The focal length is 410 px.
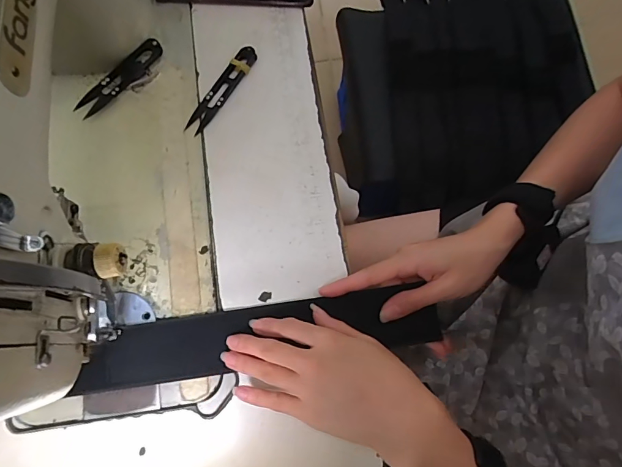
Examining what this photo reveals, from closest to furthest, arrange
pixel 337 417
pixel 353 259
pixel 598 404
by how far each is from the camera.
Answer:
pixel 337 417 → pixel 598 404 → pixel 353 259

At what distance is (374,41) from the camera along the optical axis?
0.900 m

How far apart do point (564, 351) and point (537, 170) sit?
7.23 inches

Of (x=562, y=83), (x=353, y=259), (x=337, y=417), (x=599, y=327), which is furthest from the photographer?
(x=562, y=83)

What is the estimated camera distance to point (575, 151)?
1.190ft

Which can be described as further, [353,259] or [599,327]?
[353,259]

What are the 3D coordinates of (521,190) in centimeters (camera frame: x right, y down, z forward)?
(18.5, -3.8, 35.7)

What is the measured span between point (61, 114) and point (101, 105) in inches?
1.47

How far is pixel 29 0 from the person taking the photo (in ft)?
0.704

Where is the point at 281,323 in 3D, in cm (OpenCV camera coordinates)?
(-2.4, 7.2, 32.7)

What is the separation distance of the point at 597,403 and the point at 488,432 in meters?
0.127

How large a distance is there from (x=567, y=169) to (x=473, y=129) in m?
0.517

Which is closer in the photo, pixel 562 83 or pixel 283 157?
pixel 283 157

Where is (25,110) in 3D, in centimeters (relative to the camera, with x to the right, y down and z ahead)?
(-14.5, -6.3, 20.6)

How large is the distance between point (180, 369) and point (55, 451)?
0.118 metres

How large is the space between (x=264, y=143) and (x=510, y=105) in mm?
668

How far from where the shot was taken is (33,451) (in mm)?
329

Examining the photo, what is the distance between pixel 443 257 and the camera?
0.328 m

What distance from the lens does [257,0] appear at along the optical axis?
421 millimetres

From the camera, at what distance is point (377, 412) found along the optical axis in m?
0.260

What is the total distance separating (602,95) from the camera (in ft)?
1.241

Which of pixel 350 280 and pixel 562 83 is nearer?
pixel 350 280

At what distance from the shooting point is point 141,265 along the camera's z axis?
363 mm
